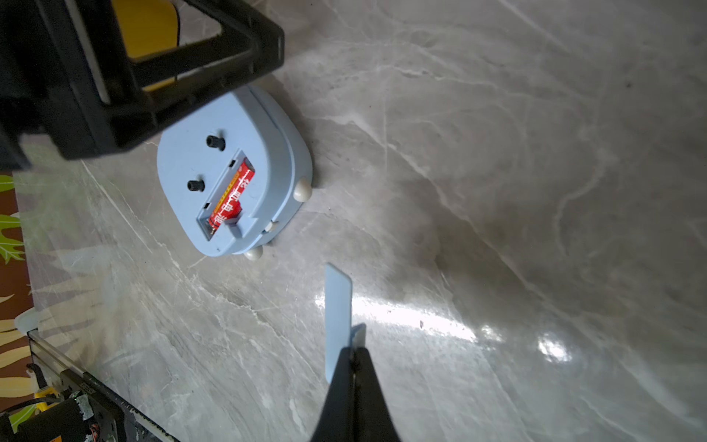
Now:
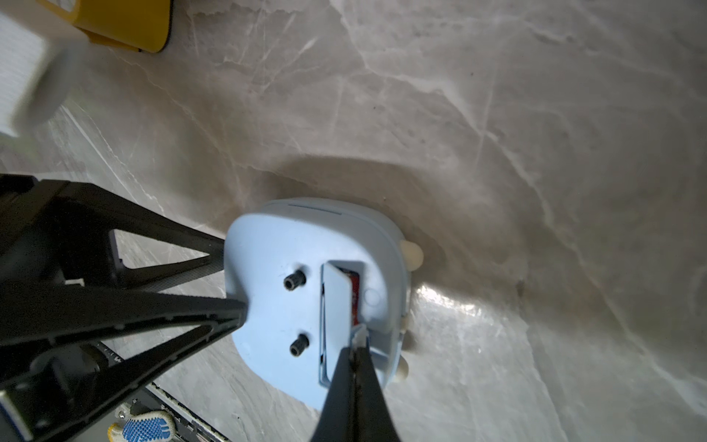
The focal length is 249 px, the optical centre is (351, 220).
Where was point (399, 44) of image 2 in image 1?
[321, 95]
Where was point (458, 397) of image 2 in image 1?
[415, 379]
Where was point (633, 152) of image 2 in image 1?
[484, 138]
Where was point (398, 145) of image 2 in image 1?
[332, 165]
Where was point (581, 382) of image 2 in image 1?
[506, 338]
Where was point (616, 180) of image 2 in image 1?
[480, 160]
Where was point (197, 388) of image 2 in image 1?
[201, 426]
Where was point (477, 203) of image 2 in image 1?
[393, 198]
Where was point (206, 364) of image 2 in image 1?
[207, 397]
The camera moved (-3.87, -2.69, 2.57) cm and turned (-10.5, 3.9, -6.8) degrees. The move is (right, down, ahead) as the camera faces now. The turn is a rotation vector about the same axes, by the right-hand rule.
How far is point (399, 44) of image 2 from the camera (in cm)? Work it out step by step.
Match in image 1: (321, 95)
Lens distortion: small, but non-square pixels can throw off triangulation
Depth by eye ~ 10.8 cm
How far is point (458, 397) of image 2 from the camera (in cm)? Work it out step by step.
Match in image 1: (415, 379)
Lens distortion: small, but non-square pixels can throw off triangulation
Depth by eye ~ 13.1 cm
